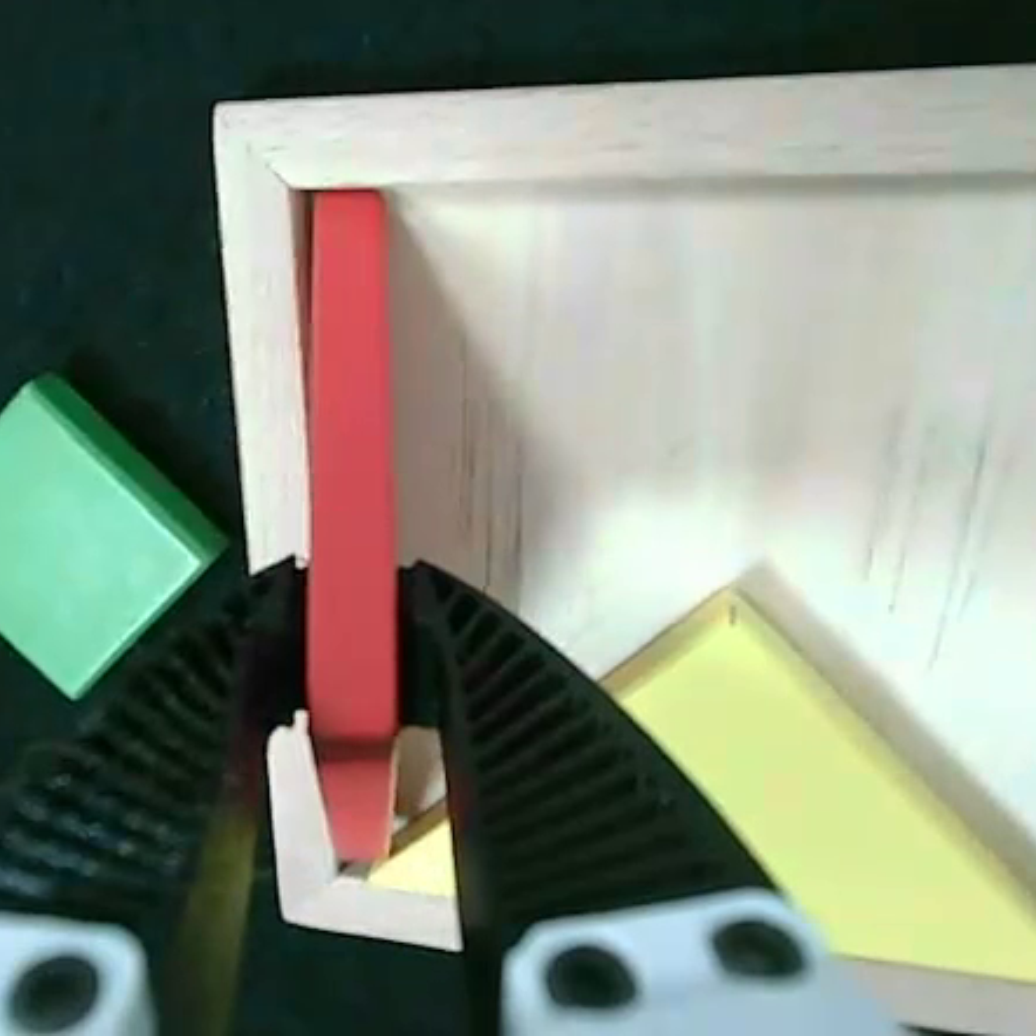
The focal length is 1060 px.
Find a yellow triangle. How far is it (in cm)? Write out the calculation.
Position in the image: (844, 826)
Opposite edges: (659, 640), (984, 974)
Size in the image = sqrt((984 - 659)^2 + (974 - 640)^2) = 466 px
Real size ≈ 6.5 cm
Depth = focal length * real size / size in the image = 1060 * 6.5 / 466 = 14.8 cm
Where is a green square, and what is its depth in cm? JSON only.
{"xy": [59, 533], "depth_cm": 15.2}
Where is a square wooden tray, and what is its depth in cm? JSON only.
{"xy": [819, 343], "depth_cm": 12.7}
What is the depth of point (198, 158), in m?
0.139
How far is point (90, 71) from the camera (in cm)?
13.8
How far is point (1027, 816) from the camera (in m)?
0.138
